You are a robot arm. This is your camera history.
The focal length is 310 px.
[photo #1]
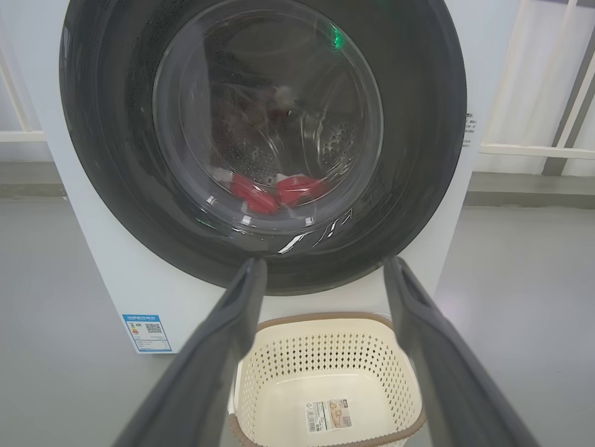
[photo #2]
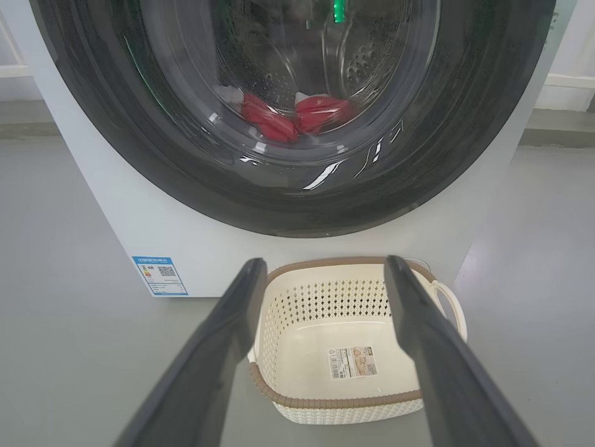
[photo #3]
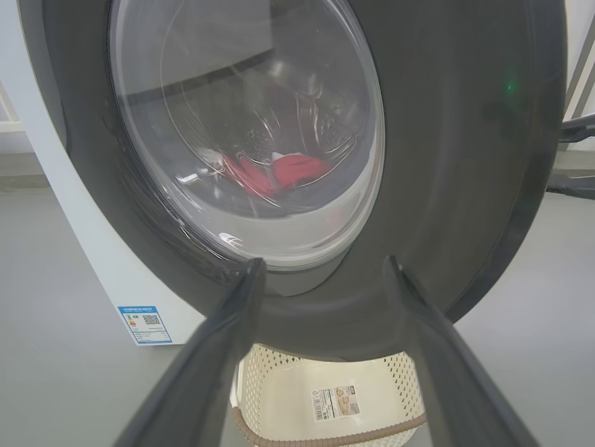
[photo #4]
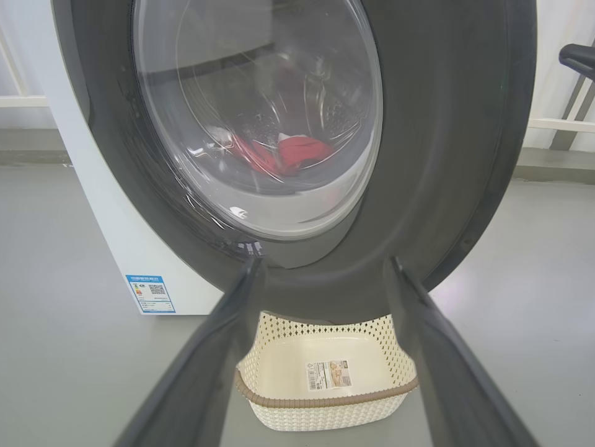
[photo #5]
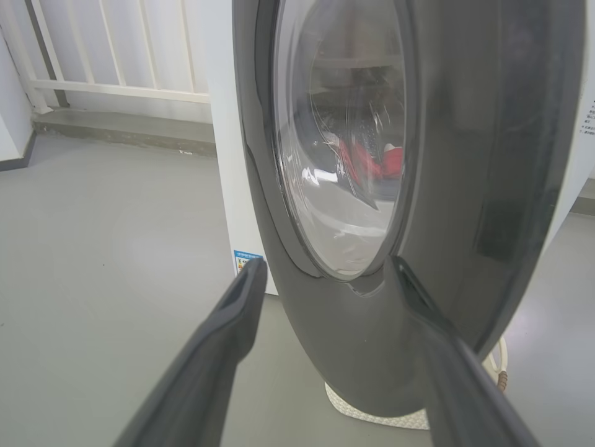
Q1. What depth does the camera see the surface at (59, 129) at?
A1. Approximately 55.9 in.

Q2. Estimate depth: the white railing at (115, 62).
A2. Approximately 47.8 in.

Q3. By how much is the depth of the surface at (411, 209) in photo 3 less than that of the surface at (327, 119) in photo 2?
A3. 9.1 in.

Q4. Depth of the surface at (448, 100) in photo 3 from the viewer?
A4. Approximately 5.8 in.

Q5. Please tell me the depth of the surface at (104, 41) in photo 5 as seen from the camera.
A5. Approximately 46.4 in.

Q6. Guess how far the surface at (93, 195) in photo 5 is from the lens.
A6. Approximately 43.2 in.

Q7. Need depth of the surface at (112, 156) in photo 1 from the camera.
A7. Approximately 15.5 in.

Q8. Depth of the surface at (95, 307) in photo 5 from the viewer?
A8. Approximately 27.6 in.

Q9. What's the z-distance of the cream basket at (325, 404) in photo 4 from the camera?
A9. Approximately 14.3 in.

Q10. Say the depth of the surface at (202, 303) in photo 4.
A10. Approximately 24.1 in.

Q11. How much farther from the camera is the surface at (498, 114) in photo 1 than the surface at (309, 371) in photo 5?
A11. 24.5 in.

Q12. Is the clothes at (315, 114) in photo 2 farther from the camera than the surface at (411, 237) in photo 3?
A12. Yep.

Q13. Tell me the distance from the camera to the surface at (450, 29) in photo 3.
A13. Approximately 5.1 in.

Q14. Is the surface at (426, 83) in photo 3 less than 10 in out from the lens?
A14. Yep.

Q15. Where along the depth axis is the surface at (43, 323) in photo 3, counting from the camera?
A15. Approximately 27.5 in.

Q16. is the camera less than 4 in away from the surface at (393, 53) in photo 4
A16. Nope.

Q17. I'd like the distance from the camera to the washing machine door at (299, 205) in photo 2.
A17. Approximately 15.5 in.

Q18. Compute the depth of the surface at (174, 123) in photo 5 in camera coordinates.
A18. Approximately 54.3 in.

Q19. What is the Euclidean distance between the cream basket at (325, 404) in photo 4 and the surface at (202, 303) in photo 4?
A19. Approximately 13.2 in.

